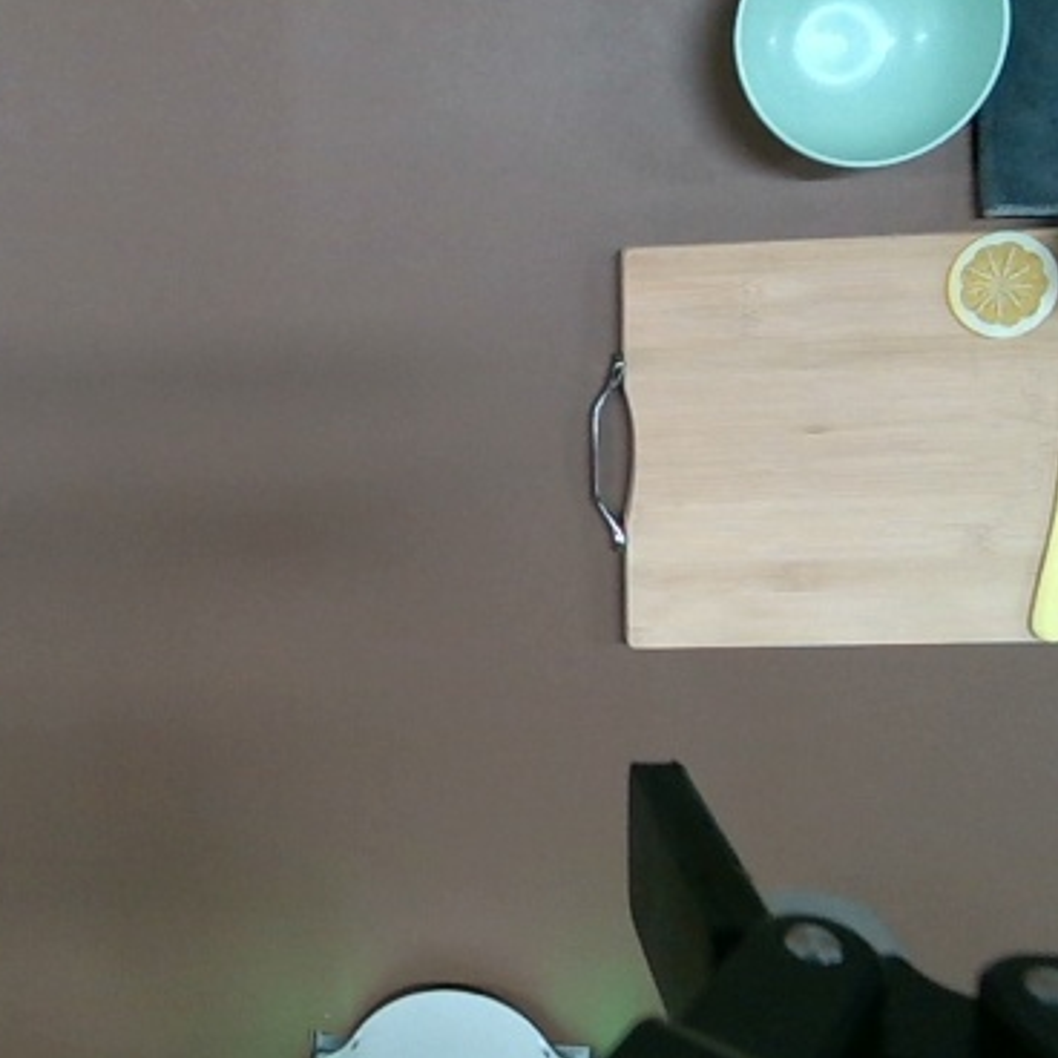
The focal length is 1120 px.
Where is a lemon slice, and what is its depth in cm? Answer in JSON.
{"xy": [1007, 274], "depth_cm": 60.3}
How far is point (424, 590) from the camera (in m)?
0.673
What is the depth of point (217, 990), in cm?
73.1
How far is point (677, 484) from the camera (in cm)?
64.1
